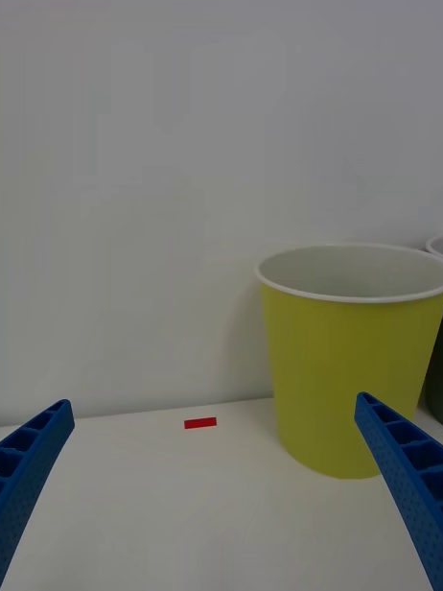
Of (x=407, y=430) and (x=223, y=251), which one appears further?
(x=223, y=251)

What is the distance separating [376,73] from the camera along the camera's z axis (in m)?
0.448

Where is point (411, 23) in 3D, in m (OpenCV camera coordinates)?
(0.218, -0.312, 0.435)

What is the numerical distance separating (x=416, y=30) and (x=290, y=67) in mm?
152

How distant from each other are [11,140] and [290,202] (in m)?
0.344

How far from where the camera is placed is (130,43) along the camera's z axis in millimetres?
414

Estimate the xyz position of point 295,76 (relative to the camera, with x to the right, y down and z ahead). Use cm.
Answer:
(8.7, -25.5, 44.0)

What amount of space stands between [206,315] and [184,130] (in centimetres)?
24.0

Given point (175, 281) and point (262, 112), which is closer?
point (262, 112)

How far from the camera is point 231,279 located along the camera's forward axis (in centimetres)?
51.8

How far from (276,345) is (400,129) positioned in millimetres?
314

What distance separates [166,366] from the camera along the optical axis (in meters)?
0.557

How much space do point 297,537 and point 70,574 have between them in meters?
0.218

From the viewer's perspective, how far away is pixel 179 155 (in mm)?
458

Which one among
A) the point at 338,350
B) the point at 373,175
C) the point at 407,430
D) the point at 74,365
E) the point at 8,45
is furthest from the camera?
the point at 74,365

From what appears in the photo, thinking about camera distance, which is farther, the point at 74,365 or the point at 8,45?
the point at 74,365

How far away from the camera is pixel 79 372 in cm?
54.9

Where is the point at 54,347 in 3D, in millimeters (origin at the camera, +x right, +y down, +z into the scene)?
(-239, 75, 532)

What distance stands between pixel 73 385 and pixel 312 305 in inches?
15.34

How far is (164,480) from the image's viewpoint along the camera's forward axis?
1.453ft

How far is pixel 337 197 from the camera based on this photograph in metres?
0.492

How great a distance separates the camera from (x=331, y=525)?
375 millimetres

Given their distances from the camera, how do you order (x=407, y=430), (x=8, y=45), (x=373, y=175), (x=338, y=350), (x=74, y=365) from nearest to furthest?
1. (x=407, y=430)
2. (x=338, y=350)
3. (x=8, y=45)
4. (x=373, y=175)
5. (x=74, y=365)
